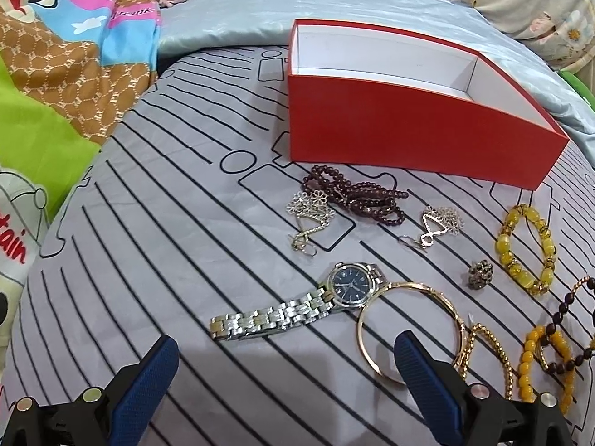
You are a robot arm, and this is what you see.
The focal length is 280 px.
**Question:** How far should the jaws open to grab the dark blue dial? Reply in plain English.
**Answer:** Close to 1.9cm.

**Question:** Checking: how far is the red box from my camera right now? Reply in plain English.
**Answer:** Close to 13.4cm.

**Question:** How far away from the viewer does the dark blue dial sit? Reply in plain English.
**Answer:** About 13.7cm from the camera.

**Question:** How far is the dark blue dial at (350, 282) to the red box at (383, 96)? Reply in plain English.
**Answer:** About 10.7cm, straight-line.

